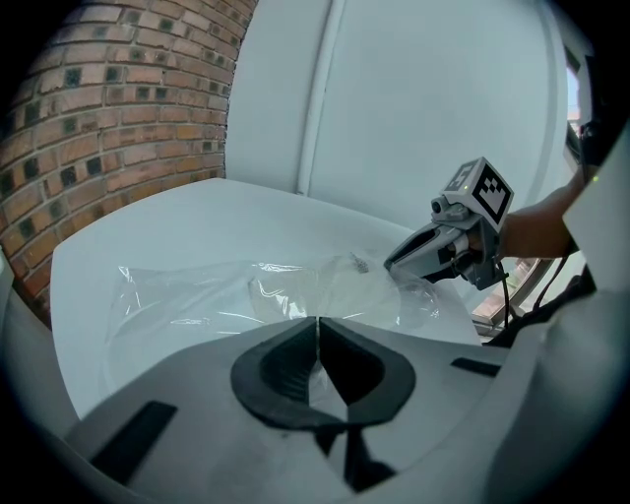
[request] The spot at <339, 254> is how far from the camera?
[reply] The camera sees the spot at <339, 254> at a depth of 23.1 cm.
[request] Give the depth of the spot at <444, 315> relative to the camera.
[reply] Looking through the camera, the spot at <444, 315> is about 16.0 cm away.
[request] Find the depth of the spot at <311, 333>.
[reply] Along the camera's viewing axis, the spot at <311, 333> is 9.2 cm out.
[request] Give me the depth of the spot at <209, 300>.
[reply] In this image, the depth of the spot at <209, 300> is roughly 13.1 cm.
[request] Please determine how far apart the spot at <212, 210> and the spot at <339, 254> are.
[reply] The distance separating the spot at <212, 210> and the spot at <339, 254> is roughly 28.0 cm.
